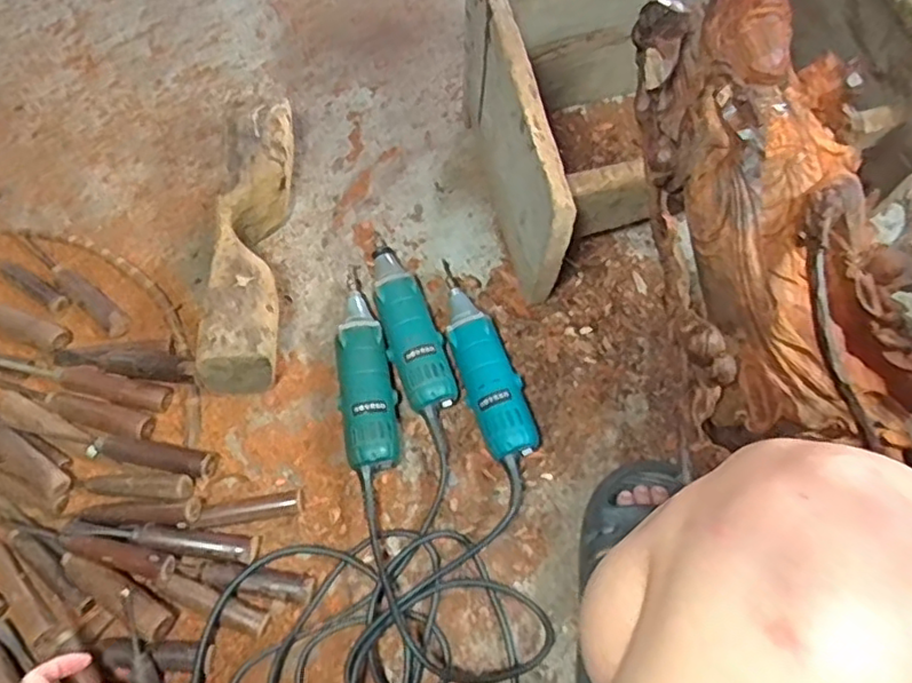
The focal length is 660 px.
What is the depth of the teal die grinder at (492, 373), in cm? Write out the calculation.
Edges: (444, 261), (508, 458)
Real span: about 21.8 cm
Apparent span = sqrt((508 - 444)^2 + (458 - 261)^2) = 207 px
Depth = focal length * real span / apparent span = 660 * 21.8 / 207 = 69.5 cm
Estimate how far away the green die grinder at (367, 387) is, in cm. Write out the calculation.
Edges: (356, 281), (372, 472)
Real span: about 20.3 cm
Apparent span = sqrt((372 - 356)^2 + (472 - 281)^2) = 192 px
Depth = focal length * real span / apparent span = 660 * 20.3 / 192 = 69.8 cm
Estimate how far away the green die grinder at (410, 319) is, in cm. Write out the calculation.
Edges: (385, 246), (436, 409)
Real span: about 18.7 cm
Apparent span = sqrt((436 - 385)^2 + (409 - 246)^2) = 171 px
Depth = focal length * real span / apparent span = 660 * 18.7 / 171 = 72.2 cm
